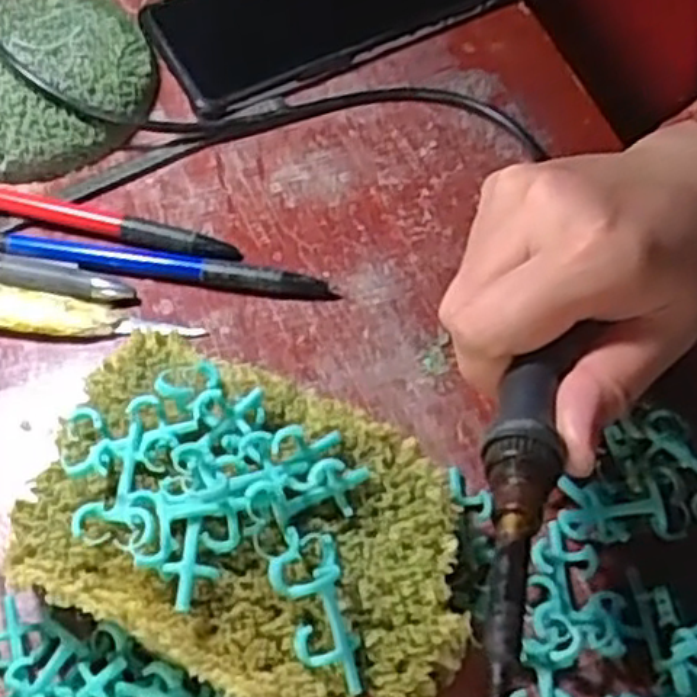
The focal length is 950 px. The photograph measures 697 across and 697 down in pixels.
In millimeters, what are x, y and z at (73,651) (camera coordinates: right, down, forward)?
(-83, 91, 288)

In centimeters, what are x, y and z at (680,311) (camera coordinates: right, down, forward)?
(10.1, -1.2, 30.2)

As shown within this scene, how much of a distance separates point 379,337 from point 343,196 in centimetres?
6.9

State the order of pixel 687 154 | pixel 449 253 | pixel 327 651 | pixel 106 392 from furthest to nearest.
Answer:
pixel 449 253 → pixel 687 154 → pixel 106 392 → pixel 327 651

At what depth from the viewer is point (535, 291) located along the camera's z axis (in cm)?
28.7

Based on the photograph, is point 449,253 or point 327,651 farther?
point 449,253

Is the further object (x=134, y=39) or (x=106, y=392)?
(x=134, y=39)

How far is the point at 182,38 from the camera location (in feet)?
1.354

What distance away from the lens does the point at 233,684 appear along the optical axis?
260mm

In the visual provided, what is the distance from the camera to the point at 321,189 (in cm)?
39.4

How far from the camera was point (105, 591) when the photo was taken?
271 millimetres

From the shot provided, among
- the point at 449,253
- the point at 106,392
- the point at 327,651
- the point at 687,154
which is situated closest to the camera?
the point at 327,651

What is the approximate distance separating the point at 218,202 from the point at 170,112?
5.7cm

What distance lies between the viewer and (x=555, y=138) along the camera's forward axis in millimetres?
411

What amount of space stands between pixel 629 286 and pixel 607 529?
7.9cm

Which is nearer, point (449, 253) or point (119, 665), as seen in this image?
point (119, 665)

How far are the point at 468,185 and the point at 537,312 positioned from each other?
0.403ft

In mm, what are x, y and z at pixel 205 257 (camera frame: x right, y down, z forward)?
(-56, -36, 367)

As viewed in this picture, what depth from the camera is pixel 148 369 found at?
312 mm

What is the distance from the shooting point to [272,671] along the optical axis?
26.4 cm

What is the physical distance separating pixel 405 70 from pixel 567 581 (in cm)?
23.4

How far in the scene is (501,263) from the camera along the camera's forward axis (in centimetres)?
30.2
